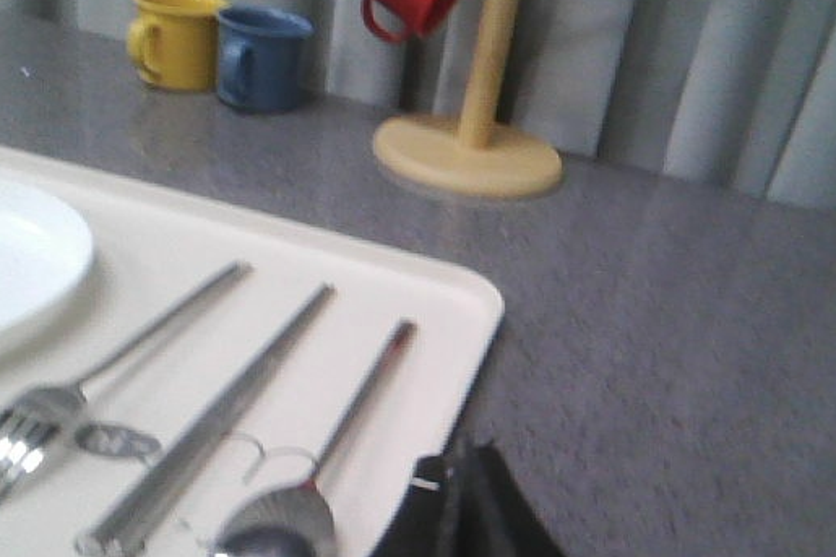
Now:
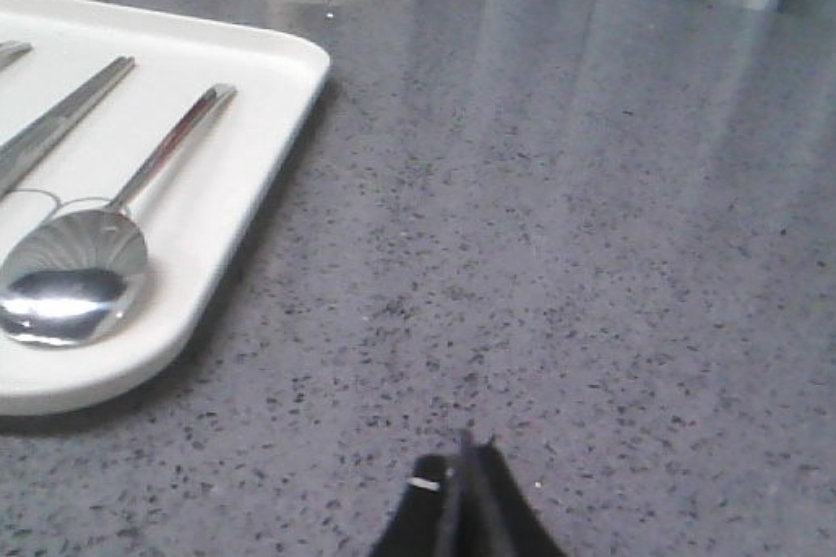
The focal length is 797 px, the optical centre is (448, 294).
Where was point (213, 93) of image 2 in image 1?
[398, 330]
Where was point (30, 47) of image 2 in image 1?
[252, 269]
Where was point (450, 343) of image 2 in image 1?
out of view
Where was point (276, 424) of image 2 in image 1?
out of view
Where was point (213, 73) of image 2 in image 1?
[400, 304]
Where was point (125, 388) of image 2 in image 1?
out of view
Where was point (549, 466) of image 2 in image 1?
out of view
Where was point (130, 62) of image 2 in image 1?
[332, 293]
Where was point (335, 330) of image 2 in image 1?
out of view
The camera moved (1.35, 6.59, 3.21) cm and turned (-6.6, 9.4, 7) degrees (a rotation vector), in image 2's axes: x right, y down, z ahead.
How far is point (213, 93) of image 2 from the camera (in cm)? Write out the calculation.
Match in image 1: (398, 330)
Lens distortion: small
Corrected for the turn = (398, 330) rotated by (6.6, -9.4, -7) degrees = (263, 252)
Shift in y = 252 - 93 = 159 px
Pixels from centre = 252 - 294 = -42 px
Depth = (focal length × move down - pixels from centre × move ahead) / shift = (797 × 6.59 - (-42) × 3.21) / 159 = (5252.23 - (-134.82)) / 159 = 5387.05 / 159 = 33.9 cm
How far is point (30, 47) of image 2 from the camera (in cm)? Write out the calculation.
Match in image 1: (252, 269)
Lens distortion: small
Corrected for the turn = (252, 269) rotated by (6.6, -9.4, -7) degrees = (96, 206)
Shift in y = 206 - 47 = 159 px
Pixels from centre = 206 - 294 = -88 px
Depth = (focal length × move down - pixels from centre × move ahead) / shift = (797 × 6.59 - (-88) × 3.21) / 159 = (5252.23 - (-282.48)) / 159 = 5534.71 / 159 = 34.8 cm
